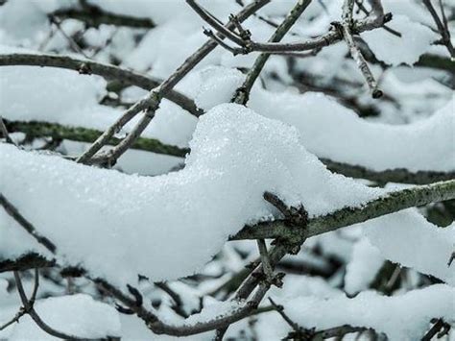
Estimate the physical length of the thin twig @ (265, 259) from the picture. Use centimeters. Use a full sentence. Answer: The true length of the thin twig @ (265, 259), not its pixel size, is 3.0 centimeters.
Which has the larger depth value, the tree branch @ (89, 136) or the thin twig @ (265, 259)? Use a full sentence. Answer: Comparing how far the tree branch @ (89, 136) and the thin twig @ (265, 259) are from the camera, the farther is the tree branch.
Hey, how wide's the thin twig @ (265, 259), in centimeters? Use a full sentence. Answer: Measured across, the thin twig @ (265, 259) comes to 0.5 centimeters.
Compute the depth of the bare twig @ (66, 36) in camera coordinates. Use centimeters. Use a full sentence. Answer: The bare twig @ (66, 36) appears at a camera distance of 120.2 centimeters.
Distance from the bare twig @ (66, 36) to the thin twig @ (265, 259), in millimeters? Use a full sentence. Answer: The bare twig @ (66, 36) lies at a distance from the thin twig @ (265, 259) of about 563 millimeters.
